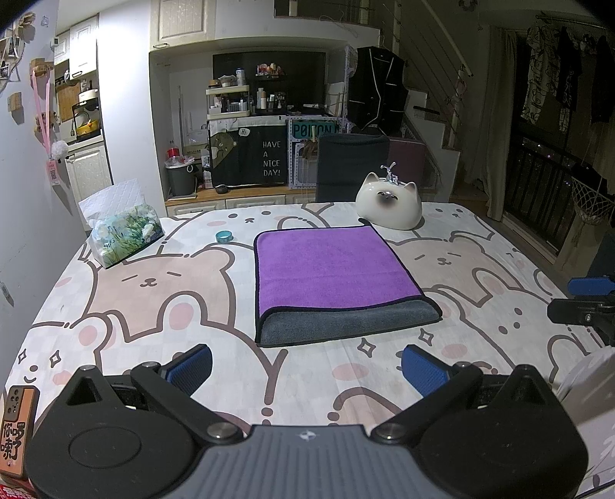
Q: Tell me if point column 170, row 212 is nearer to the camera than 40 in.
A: no
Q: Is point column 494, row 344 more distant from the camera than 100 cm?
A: no
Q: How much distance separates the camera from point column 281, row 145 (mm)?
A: 2072 mm
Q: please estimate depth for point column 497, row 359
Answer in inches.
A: 14.8 in
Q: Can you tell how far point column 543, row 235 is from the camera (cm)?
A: 217.1 cm
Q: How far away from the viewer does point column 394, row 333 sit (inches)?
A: 16.9 in
